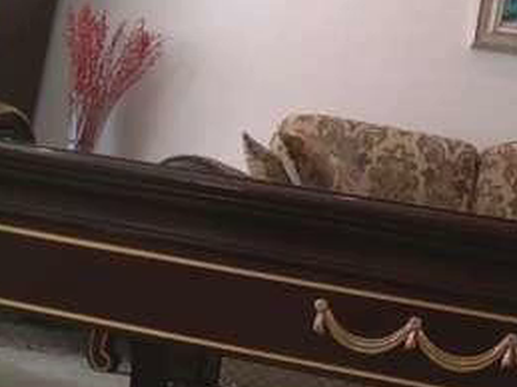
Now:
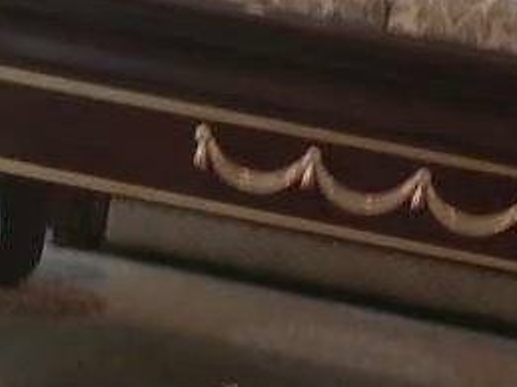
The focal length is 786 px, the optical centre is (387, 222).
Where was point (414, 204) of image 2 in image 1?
[504, 363]
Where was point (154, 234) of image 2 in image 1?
[263, 383]
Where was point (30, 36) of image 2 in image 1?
[182, 227]
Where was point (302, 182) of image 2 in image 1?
[405, 345]
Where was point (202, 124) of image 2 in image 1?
[319, 297]
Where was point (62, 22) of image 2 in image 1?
[208, 215]
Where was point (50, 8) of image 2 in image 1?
[199, 205]
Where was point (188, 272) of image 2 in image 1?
out of view
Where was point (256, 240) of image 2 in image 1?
out of view
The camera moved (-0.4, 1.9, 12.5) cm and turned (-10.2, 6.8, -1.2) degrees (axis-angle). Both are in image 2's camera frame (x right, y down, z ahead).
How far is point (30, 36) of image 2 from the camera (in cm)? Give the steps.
In image 1: (182, 227)
Lens distortion: small
Corrected for the turn = (182, 227) rotated by (10.2, -6.8, 1.2) degrees = (76, 77)
Parallax in x = 76 - 30 = 46 px
Pixels from centre = 76 - 387 = -311 px
Depth = (focal length * move right - pixels from centre * move ahead) / parallax = (786 * (-0.4) - (-311) * 12.5) / 46 = (-314.4 - (-3887.5)) / 46 = 3573.1 / 46 = 77.7 cm
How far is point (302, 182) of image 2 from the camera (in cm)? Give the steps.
In image 1: (405, 345)
Lens distortion: small
Corrected for the turn = (405, 345) rotated by (10.2, -6.8, 1.2) degrees = (310, 204)
Parallax in y = 204 - 182 = 22 px
Pixels from centre = 204 - 222 = -18 px
Depth = (focal length * move down - pixels from centre * move ahead) / parallax = (786 * 1.9 - (-18) * 12.5) / 22 = (1493.4 - (-225)) / 22 = 1718.4 / 22 = 78.1 cm
